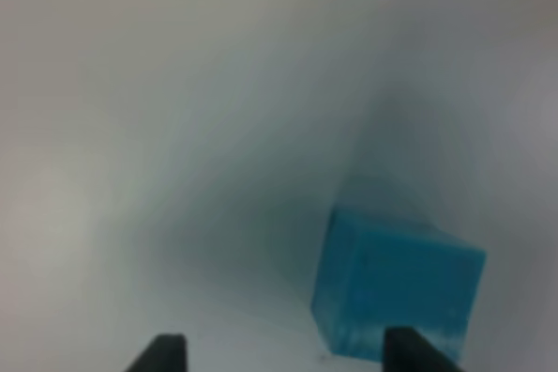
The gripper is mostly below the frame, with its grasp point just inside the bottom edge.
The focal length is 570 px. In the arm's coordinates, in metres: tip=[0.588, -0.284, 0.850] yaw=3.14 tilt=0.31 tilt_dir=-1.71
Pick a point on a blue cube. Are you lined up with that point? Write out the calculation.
Blue cube: pixel (387, 271)
Going straight down, the gripper lands at: (247, 276)
Gap right in the image ≈ 0.039 m
Gap up in the image ≈ 0.009 m
Image right, in the arm's axes = (cos(yaw), sin(yaw)) = (cos(3.14), sin(3.14)) = (-1.000, 0.002)
Image up, in the arm's axes = (-sin(yaw), cos(yaw)) = (-0.002, -1.000)
Move = gap right * image right + gap up * image up = 0.039 * (-1.000, 0.002) + 0.009 * (-0.002, -1.000) = (-0.039, -0.009) m
New position = tip + move = (0.588, -0.284) + (-0.039, -0.009) = (0.549, -0.293) m
Distance to move = sqrt((-0.039)^2 + (-0.009)^2) = 0.040 m
Lined up (within 0.02 m)? 0.040 >= 0.02, so no
